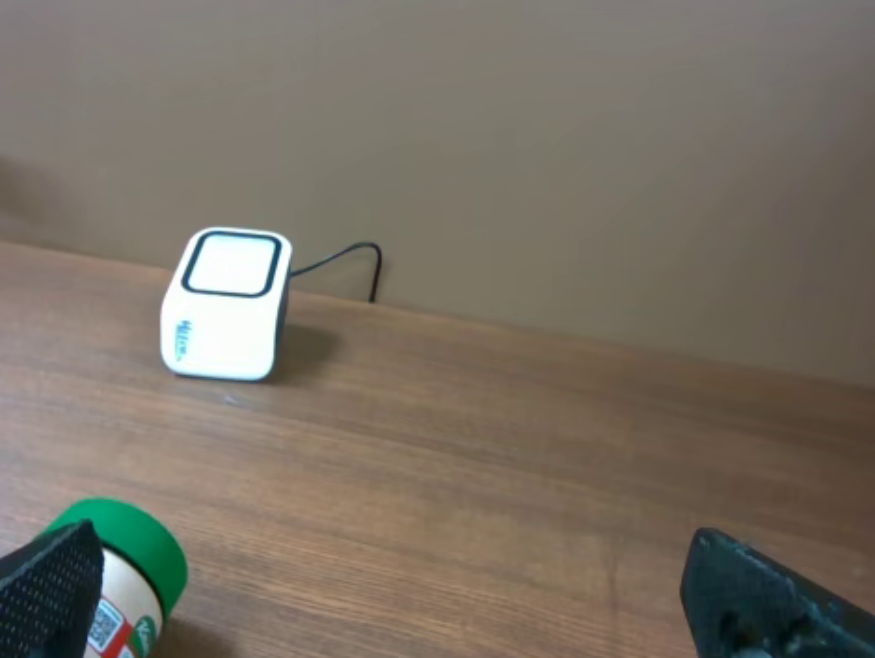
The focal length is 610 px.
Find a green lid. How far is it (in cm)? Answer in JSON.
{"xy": [131, 532], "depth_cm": 24.7}
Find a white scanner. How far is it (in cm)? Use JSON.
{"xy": [226, 291], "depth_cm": 47.5}
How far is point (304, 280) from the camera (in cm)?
64.9
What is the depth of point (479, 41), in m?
0.519
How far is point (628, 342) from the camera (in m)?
0.610
